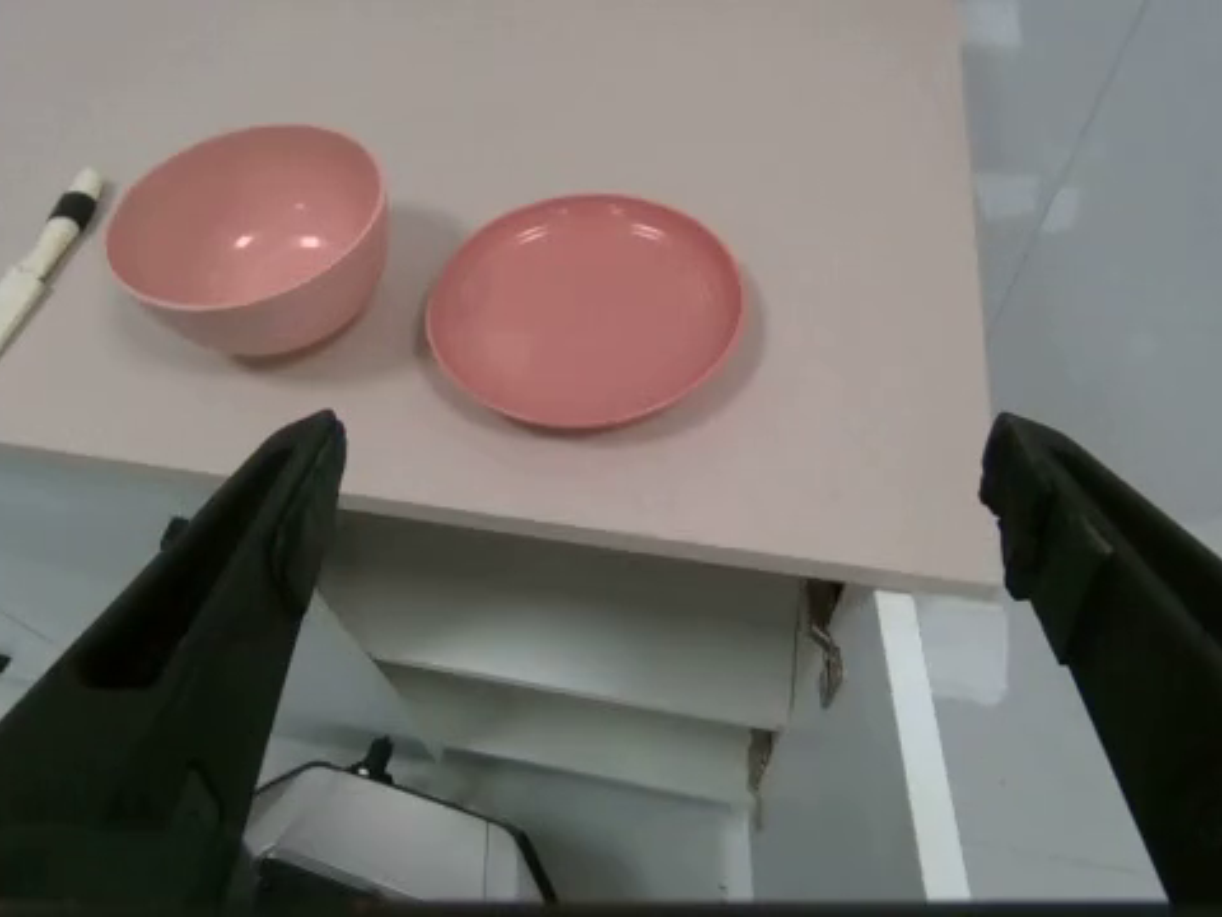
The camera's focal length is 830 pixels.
The bowl has a width of 0.150 m.
The depth of the bowl is 0.476 m.
